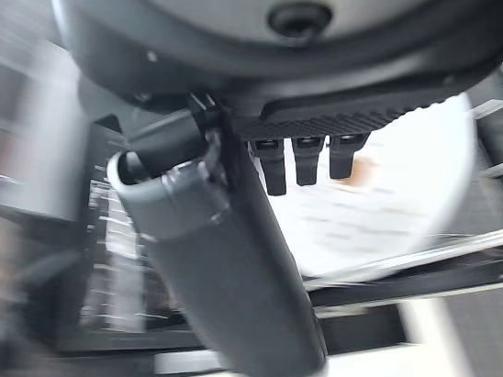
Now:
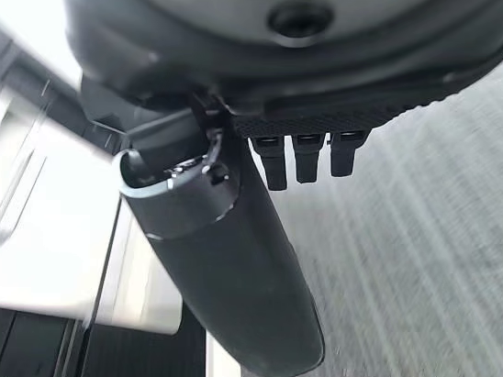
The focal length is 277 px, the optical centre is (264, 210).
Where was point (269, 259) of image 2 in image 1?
on the gripper
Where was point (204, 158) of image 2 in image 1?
moved
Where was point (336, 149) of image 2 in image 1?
on the gripper
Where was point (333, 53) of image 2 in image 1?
on the gripper
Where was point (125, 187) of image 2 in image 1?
on the gripper
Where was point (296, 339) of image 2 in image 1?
on the gripper
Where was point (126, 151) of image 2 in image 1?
on the gripper
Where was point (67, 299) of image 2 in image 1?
hidden
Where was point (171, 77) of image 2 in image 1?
on the gripper
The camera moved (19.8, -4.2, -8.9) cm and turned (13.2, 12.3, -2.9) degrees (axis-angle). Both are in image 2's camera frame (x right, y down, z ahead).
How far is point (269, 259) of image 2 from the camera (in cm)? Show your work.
Same point in image 1: it moves with the camera, so can't triangulate
Depth ≈ 7.6 cm
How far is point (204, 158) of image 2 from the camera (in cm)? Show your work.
Same point in image 1: it moved, so can't triangulate
Depth ≈ 6.4 cm
